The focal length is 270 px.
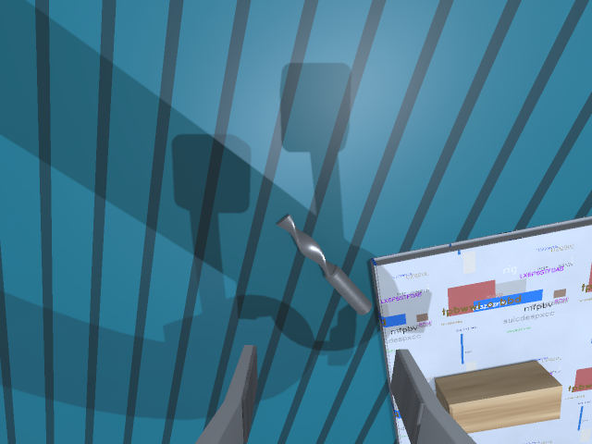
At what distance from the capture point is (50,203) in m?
0.163

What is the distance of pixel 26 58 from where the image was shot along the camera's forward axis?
13.9 centimetres

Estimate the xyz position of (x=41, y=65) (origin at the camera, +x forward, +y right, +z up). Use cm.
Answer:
(14.0, -13.0, 8.0)

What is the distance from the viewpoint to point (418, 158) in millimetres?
154

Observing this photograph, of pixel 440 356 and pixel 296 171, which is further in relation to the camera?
pixel 440 356

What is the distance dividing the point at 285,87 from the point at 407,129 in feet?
0.228

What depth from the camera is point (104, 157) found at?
0.155 meters

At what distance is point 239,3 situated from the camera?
5.17 inches

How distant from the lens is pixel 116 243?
171 mm

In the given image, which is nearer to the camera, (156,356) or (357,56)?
(357,56)

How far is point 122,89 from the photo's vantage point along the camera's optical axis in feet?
0.470

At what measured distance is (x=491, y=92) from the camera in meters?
0.143

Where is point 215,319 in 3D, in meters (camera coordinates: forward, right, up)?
(0.189, -0.056, -0.067)

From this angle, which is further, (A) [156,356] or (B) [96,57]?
(A) [156,356]

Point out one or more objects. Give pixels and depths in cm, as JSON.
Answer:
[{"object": "block", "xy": [500, 397], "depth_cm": 17.0}, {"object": "book", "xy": [497, 317], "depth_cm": 17.5}]

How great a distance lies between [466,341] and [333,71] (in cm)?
18.7

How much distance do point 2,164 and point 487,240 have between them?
11.33 inches

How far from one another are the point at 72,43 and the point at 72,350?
198mm
